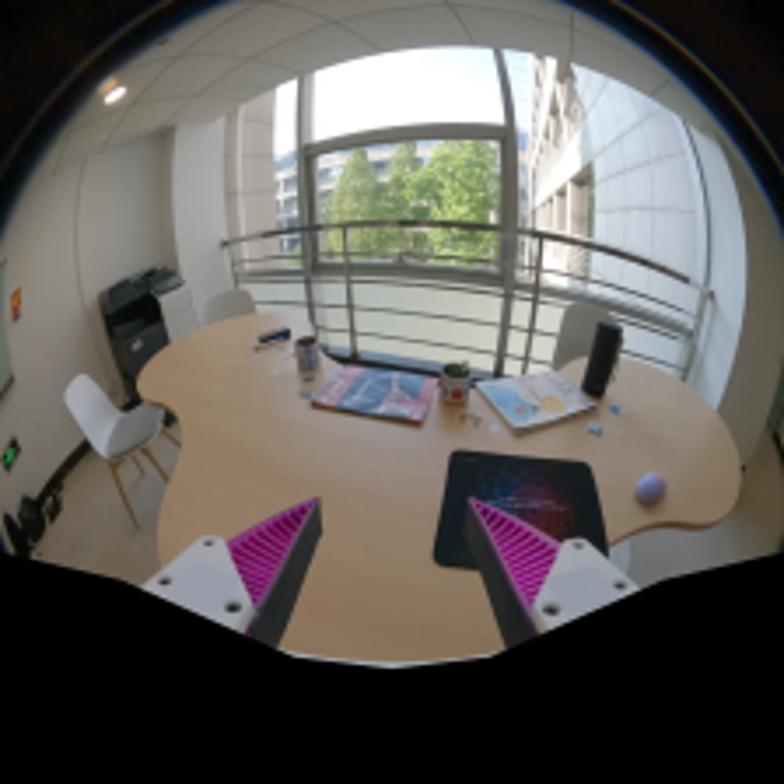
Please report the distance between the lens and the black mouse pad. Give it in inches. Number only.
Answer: 18.3
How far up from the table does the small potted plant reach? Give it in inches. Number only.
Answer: 3.6
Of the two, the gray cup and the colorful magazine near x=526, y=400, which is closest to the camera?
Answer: colorful magazine
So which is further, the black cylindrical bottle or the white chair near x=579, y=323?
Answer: white chair
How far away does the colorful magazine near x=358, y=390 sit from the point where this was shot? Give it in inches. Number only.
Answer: 30.7
